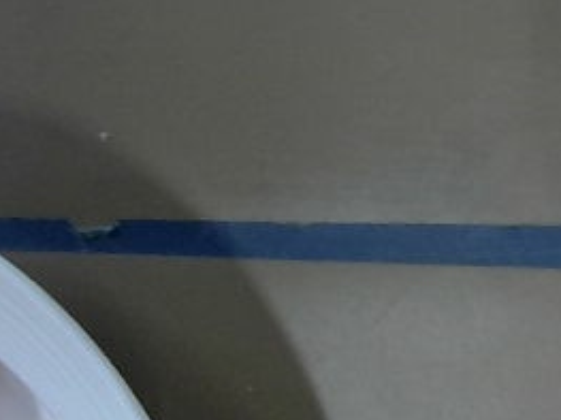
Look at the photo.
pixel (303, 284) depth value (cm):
25.2
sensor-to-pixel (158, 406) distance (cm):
28.2
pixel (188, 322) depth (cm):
27.1
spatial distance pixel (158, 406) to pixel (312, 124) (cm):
9.6
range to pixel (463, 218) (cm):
22.8
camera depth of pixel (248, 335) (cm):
26.2
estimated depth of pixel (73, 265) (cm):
28.5
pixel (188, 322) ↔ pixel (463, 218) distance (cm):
8.4
